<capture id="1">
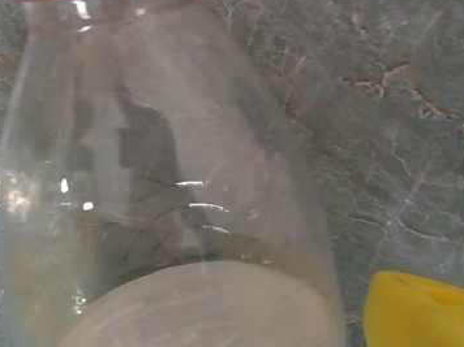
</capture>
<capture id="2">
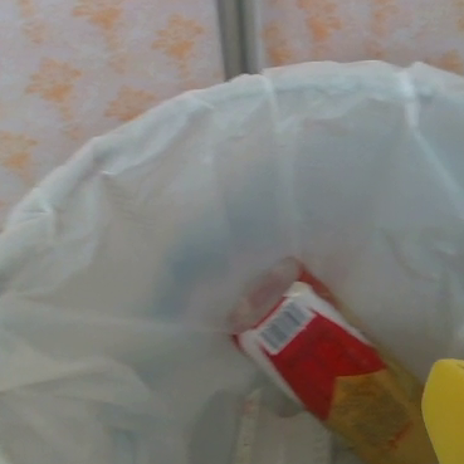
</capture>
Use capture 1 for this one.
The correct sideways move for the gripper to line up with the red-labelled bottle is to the left.
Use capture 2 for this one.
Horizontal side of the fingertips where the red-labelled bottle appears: right
